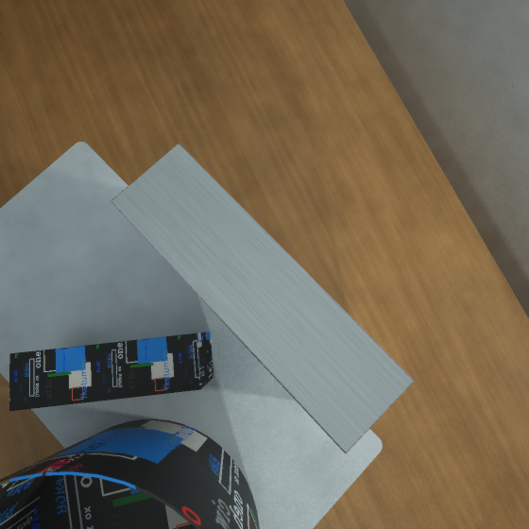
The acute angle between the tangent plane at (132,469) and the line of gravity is 3 deg.
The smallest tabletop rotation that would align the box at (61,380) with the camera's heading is 84 deg.
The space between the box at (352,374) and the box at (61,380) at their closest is 26 millimetres.
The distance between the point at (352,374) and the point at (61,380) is 220 millimetres.
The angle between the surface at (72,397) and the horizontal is 0 deg.
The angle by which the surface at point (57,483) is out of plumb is 90 deg.
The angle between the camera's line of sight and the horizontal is 80 deg.
